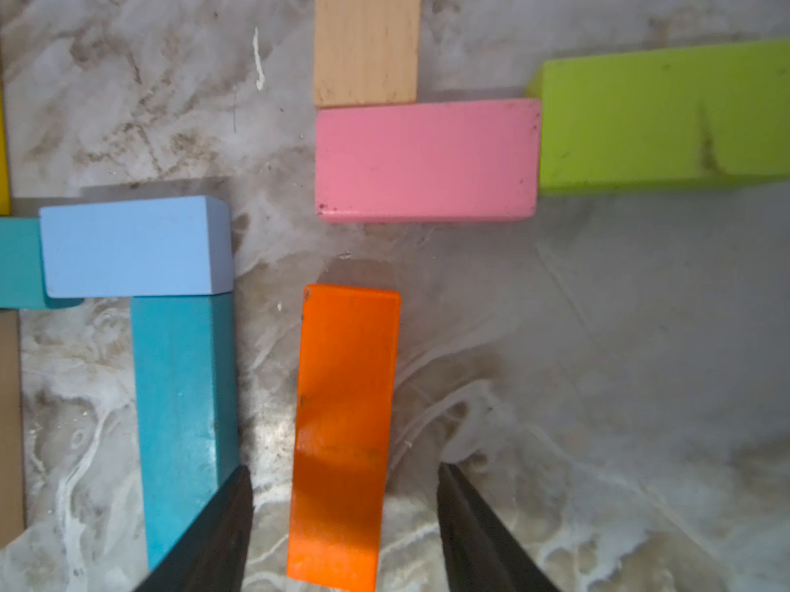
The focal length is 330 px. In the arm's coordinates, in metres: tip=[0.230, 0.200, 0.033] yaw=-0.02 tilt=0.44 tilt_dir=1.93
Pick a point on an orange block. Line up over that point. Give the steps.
Orange block: pixel (344, 410)
Where the gripper would land: (352, 470)
Error right in the picture ≈ -0.002 m
Error up in the picture ≈ 0.018 m
Picture right, in the arm's axes = (cos(yaw), sin(yaw)) = (cos(-0.02), sin(-0.02)) = (1.000, -0.020)
Picture up, in the arm's axes = (-sin(yaw), cos(yaw)) = (0.020, 1.000)
Move = error right · picture right + error up · picture up = -0.002 · (1.000, -0.020) + 0.018 · (0.020, 1.000) = (-0.002, 0.018) m
Target = tip + move = (0.230, 0.200) + (-0.002, 0.018) = (0.228, 0.218) m
Length of the move = √((-0.002)² + 0.018²) = 0.018 m
Lined up before moving (within 0.02 m)? 0.018 < 0.02, so yes
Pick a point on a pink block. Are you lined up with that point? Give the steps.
Pink block: pixel (425, 162)
Where the gripper would land: (352, 470)
Error right in the picture ≈ 0.020 m
Error up in the picture ≈ 0.084 m
Picture right, in the arm's axes = (cos(yaw), sin(yaw)) = (cos(-0.02), sin(-0.02)) = (1.000, -0.020)
Picture up, in the arm's axes = (-sin(yaw), cos(yaw)) = (0.020, 1.000)
Move = error right · picture right + error up · picture up = 0.020 · (1.000, -0.020) + 0.084 · (0.020, 1.000) = (0.022, 0.084) m
Target = tip + move = (0.230, 0.200) + (0.022, 0.084) = (0.252, 0.284) m
Length of the move = √(0.022² + 0.084²) = 0.087 m
Lined up (within 0.02 m)? 0.087 ≥ 0.02, so no
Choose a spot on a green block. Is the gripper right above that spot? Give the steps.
Green block: pixel (675, 115)
Where the gripper would land: (352, 470)
Error right in the picture ≈ 0.081 m
Error up in the picture ≈ 0.094 m
Picture right, in the arm's axes = (cos(yaw), sin(yaw)) = (cos(-0.02), sin(-0.02)) = (1.000, -0.020)
Picture up, in the arm's axes = (-sin(yaw), cos(yaw)) = (0.020, 1.000)
Move = error right · picture right + error up · picture up = 0.081 · (1.000, -0.020) + 0.094 · (0.020, 1.000) = (0.083, 0.092) m
Target = tip + move = (0.230, 0.200) + (0.083, 0.092) = (0.313, 0.292) m
Length of the move = √(0.083² + 0.092²) = 0.124 m
Lined up (within 0.02 m)? 0.124 ≥ 0.02, so no
